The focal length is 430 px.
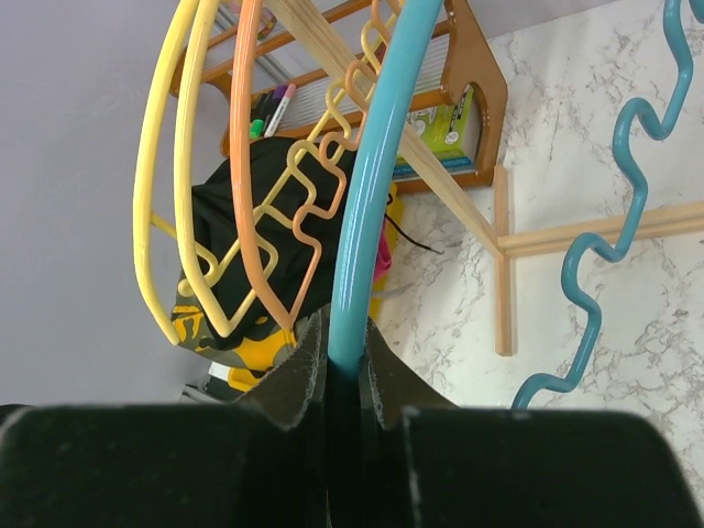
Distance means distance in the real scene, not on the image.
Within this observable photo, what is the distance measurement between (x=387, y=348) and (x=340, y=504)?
0.038 m

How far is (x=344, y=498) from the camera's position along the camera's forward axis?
0.315 feet

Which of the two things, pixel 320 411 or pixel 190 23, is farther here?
pixel 190 23

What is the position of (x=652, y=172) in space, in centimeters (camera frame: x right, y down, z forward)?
(36.5, -11.2, 51.3)

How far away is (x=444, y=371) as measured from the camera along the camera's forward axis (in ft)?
1.871

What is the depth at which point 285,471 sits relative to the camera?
0.051 meters

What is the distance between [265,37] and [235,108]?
0.508 m

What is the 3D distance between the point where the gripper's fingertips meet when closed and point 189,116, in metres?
0.130

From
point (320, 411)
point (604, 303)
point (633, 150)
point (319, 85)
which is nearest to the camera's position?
point (320, 411)

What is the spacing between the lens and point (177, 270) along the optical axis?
856mm

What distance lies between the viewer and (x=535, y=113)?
2.121 ft

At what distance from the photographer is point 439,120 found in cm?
66.5

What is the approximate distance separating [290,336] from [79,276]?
0.444 m

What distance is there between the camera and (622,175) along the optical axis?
1.745ft

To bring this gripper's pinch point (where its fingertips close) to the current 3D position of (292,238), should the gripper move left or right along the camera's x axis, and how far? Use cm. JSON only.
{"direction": "left", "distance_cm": 6.4}

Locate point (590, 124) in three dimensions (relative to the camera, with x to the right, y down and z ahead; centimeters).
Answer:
(33.0, -19.2, 58.5)

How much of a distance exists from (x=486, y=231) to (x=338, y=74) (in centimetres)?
29.3

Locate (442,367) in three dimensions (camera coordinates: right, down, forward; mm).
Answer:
(124, 138, 574)

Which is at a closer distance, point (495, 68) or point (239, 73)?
point (239, 73)

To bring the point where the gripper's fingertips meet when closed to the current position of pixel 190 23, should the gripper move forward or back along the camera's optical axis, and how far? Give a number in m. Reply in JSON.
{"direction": "forward", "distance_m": 0.061}

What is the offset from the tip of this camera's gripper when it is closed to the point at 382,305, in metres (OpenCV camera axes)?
(0.052, 0.042, 0.526)

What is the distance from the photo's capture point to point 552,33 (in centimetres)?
68.5

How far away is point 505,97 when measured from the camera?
678mm

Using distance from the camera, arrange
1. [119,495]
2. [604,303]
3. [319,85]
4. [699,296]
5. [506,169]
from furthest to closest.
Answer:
[319,85]
[506,169]
[604,303]
[699,296]
[119,495]

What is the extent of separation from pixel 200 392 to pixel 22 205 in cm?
45.6

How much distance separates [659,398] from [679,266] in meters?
0.143

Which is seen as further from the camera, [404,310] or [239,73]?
[404,310]
